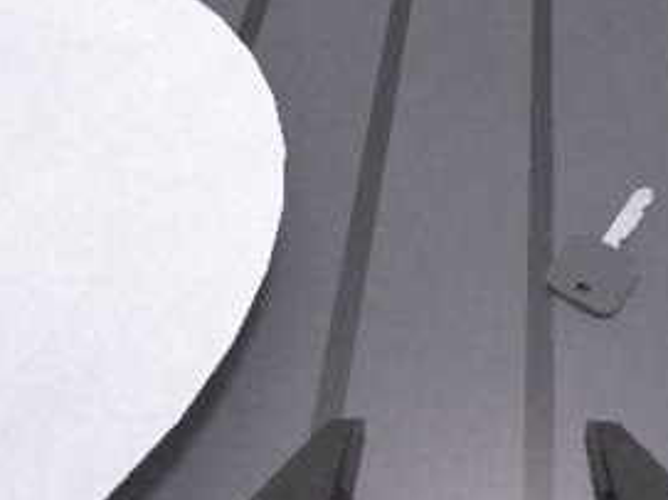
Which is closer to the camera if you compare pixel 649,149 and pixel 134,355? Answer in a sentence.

Of the two, pixel 649,149 and pixel 134,355, the one nearest the camera is pixel 134,355.

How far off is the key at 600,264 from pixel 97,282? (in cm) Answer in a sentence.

The straight-line distance between pixel 97,282 and the key at 600,264 is 14.1 cm.

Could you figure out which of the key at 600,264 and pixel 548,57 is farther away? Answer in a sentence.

Of the key at 600,264 and pixel 548,57, the camera is farther from pixel 548,57.

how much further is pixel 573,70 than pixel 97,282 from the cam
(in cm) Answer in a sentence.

With pixel 97,282 set to zero depth, pixel 573,70 sits at 4.4 cm.

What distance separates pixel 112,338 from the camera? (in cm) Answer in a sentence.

In camera coordinates, pixel 112,338 has a depth of 24.8 cm.

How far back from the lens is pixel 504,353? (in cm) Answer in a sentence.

The estimated depth of pixel 504,353 from the camera is 24.6 cm.

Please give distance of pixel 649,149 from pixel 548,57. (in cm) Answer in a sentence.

The vector from pixel 649,149 to pixel 548,57 has a length of 5.4 cm.

